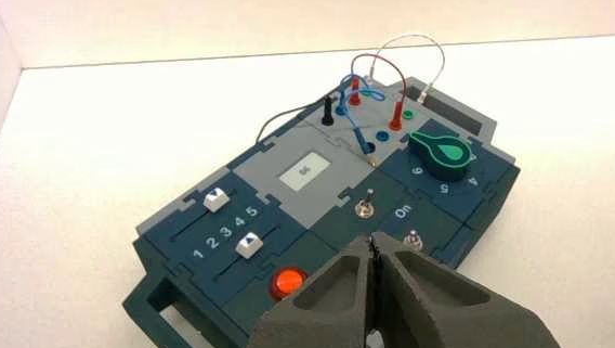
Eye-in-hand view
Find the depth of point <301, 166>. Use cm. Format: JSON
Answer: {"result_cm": 46.2}
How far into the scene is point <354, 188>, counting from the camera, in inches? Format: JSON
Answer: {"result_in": 17.5}
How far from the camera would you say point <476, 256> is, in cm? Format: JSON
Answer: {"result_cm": 49.1}
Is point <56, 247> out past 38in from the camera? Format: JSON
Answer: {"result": false}
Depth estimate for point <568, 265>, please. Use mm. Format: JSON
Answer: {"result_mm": 484}
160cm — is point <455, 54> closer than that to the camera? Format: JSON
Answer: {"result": true}
